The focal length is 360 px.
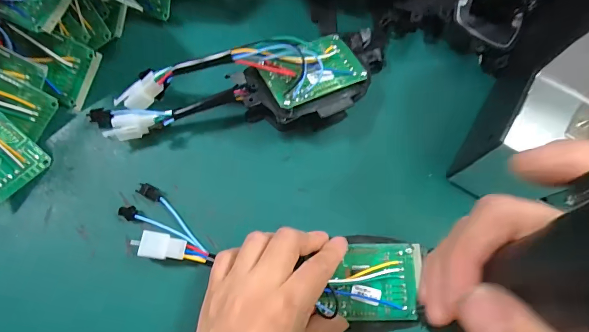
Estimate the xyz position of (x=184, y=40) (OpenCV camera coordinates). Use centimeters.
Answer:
(-9.3, -10.6, 30.2)

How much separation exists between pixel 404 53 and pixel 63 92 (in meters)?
0.281

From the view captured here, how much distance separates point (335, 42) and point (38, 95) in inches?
9.12

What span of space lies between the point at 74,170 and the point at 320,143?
0.189 metres

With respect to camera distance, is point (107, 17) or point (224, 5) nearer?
point (107, 17)

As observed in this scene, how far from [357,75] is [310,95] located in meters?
0.044

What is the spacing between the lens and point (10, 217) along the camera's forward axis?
0.263 metres

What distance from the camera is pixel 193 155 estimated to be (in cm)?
27.9

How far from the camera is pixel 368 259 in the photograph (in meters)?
0.252

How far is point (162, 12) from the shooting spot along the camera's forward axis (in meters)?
0.308

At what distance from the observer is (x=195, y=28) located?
0.311 metres

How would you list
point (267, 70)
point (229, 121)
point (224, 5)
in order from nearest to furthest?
1. point (267, 70)
2. point (229, 121)
3. point (224, 5)

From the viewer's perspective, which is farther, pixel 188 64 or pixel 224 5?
pixel 224 5

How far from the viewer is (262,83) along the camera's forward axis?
26.4 centimetres

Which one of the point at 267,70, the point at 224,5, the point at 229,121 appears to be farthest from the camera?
the point at 224,5

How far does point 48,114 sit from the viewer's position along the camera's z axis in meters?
0.276

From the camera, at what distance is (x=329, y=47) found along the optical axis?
11.14 inches

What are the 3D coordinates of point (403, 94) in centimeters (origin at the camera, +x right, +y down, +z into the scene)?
(9.0, -5.9, 29.8)

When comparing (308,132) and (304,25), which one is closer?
(308,132)

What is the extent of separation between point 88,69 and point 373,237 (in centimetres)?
25.5

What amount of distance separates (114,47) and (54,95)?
60 millimetres

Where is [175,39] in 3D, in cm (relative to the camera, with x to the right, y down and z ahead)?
(-10.0, -10.7, 30.3)

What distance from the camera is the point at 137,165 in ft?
0.894
